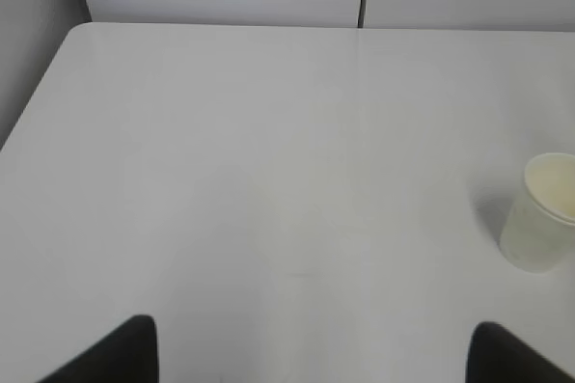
Operator: The pale yellowish paper cup: how far in front of the fingers, along the direction the hand points, in inches?
Robot: 11.1 inches.
Operator: I need to center on the pale yellowish paper cup. Shift left or right?
Robot: Right.
